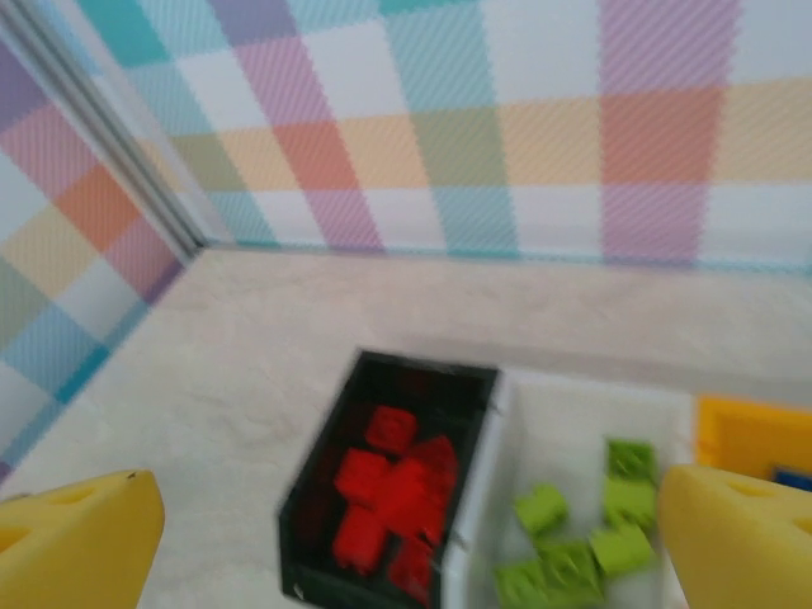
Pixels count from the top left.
the lime green lego at (x=622, y=548) span across:
3.3 centimetres.
3D distance between the lime green lego at (x=622, y=548) and the red lego at (x=393, y=428):
18.8 centimetres.
range the black bin at (x=444, y=393) to the white bin at (x=548, y=425):
8.2 centimetres.
